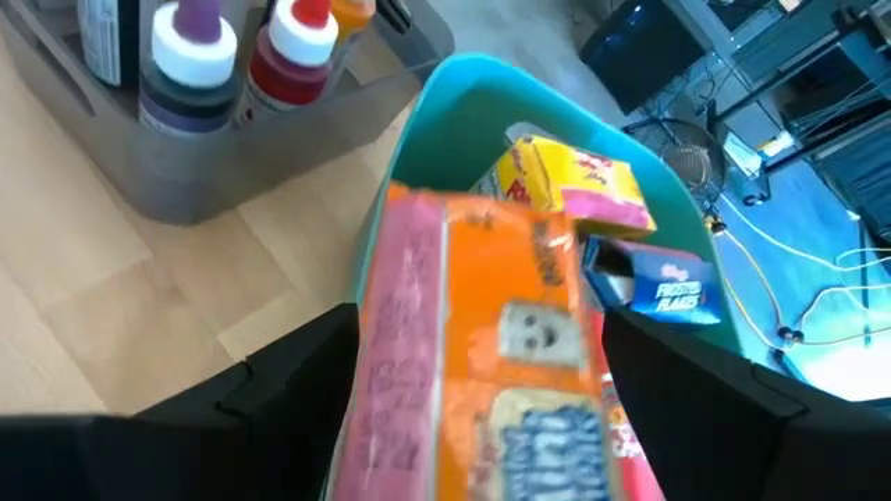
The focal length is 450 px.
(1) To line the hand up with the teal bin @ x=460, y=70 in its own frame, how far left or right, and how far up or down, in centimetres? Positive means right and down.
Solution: [-0.3, -6.0]
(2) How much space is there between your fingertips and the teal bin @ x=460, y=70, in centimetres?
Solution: 14.2
